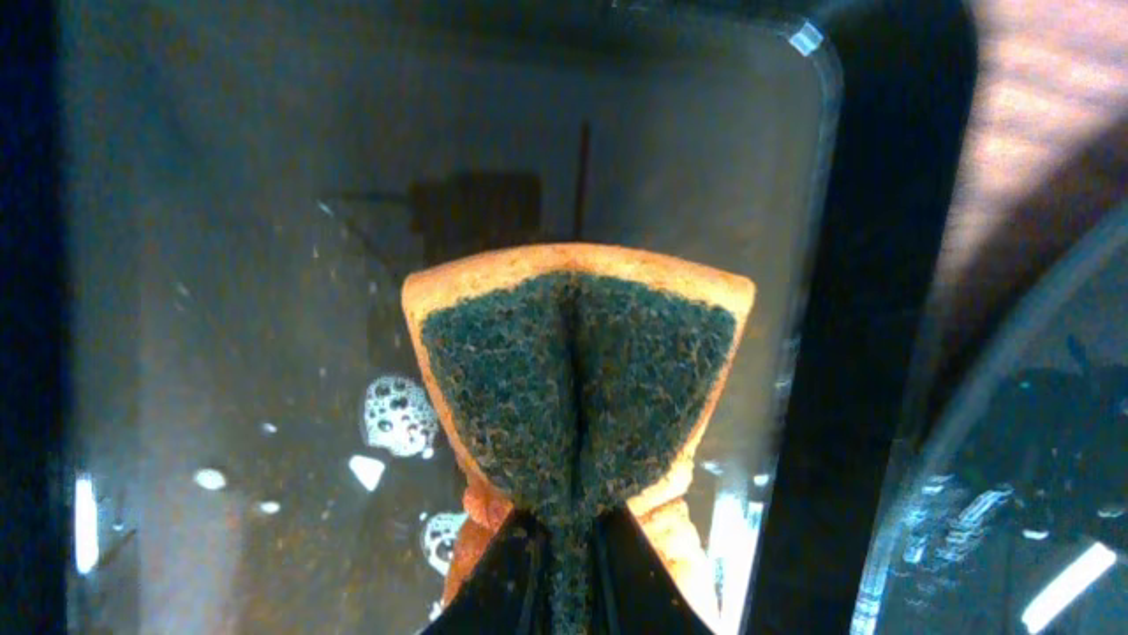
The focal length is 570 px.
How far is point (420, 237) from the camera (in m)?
0.134
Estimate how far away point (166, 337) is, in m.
0.128
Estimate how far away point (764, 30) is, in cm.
13.8
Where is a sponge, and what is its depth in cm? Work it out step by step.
Position in the image: (577, 336)
Endpoints: (431, 394), (691, 466)
Span in pixels = √((691 − 431)² + (466 − 394)²) = 270 px
Actual span ≈ 4.3 cm
Distance from the camera = focal length × actual span ÷ span in pixels = 570 × 4.3 ÷ 270 = 9.1 cm
